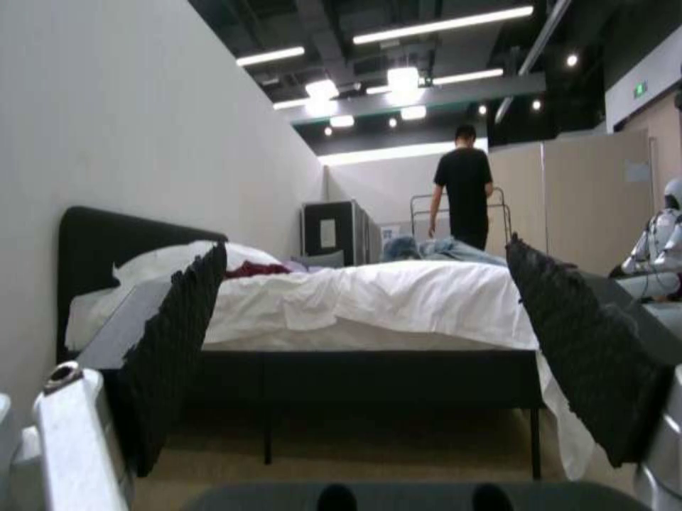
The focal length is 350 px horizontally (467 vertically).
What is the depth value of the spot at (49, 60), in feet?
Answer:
About 5.0 ft.
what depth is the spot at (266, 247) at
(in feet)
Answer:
About 12.5 ft.
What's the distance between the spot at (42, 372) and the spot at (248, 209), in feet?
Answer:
About 6.9 ft.
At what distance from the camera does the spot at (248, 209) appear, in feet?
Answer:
About 11.2 ft.
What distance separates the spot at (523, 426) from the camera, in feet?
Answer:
About 4.7 ft.
